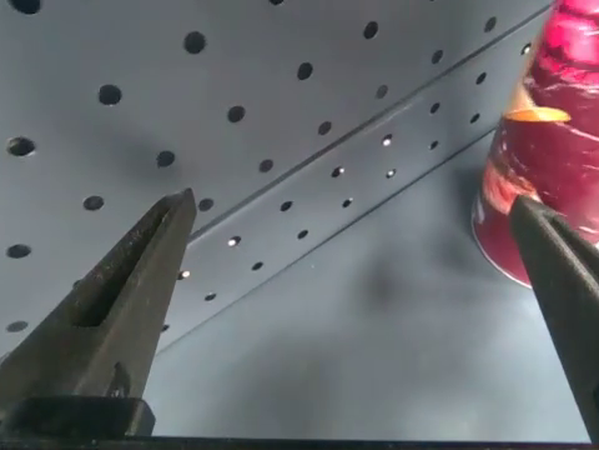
### Please tell me the depth of the surface at 3,391 as seen from the camera. I need it in m.
The distance between the lens and the surface at 3,391 is 0.068 metres.

### Judging from the image, how far is the surface at 170,118 from the surface at 157,270 in m?
The surface at 157,270 lies at a distance from the surface at 170,118 of about 0.042 metres.

### Need depth of the surface at 290,48 from the camera. I need it in m.
The surface at 290,48 lies at roughly 0.118 metres from the camera.

### What's the camera depth reading for the surface at 157,270 in m?
The range from the camera to the surface at 157,270 is 0.102 metres.

### How far does the camera sit from the surface at 90,351 in m?
From where the picture was taken, the surface at 90,351 is about 0.075 metres away.

### distance the surface at 107,46 and the surface at 90,351
I need it in m.
A straight line from the surface at 107,46 to the surface at 90,351 would be 0.066 metres long.

